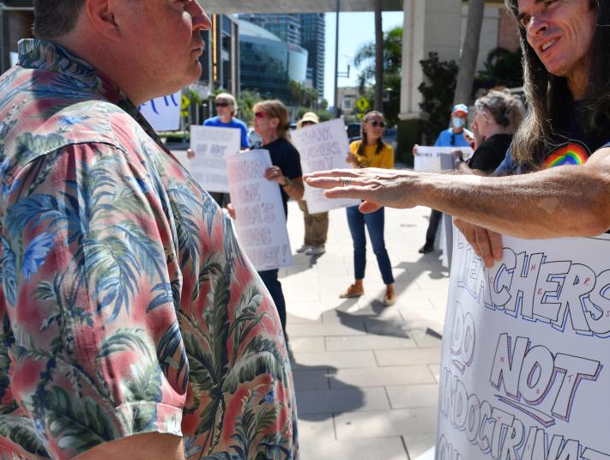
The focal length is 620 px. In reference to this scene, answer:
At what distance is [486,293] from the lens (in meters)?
1.92

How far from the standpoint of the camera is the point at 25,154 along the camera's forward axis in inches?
36.5

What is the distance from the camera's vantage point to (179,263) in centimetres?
104

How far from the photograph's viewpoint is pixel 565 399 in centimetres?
164

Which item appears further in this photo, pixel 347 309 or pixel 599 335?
pixel 347 309

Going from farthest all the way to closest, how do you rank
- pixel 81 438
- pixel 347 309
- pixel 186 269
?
1. pixel 347 309
2. pixel 186 269
3. pixel 81 438

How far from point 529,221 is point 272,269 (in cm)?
353

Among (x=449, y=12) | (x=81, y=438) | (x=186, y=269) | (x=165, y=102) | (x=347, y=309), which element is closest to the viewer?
(x=81, y=438)

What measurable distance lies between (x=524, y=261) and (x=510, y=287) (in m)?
0.09

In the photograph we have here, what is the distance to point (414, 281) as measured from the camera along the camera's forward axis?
705 cm

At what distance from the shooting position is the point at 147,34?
1.16 m

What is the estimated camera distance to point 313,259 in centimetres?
841

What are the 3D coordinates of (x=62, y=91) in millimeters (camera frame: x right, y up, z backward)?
(-398, 228, -1035)

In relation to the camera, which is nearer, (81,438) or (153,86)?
(81,438)

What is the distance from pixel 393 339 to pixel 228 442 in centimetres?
398

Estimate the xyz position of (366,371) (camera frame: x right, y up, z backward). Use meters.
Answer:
(0.45, -1.02, -4.45)

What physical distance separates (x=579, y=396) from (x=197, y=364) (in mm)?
1054

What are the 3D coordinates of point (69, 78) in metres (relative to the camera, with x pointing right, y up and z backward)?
(-0.40, 0.26, -1.08)

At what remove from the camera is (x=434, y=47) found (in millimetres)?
19396

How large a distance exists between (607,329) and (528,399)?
0.32 meters

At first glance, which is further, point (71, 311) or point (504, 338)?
point (504, 338)

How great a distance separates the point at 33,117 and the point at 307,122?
25.9ft

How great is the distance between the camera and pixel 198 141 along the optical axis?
22.2 ft
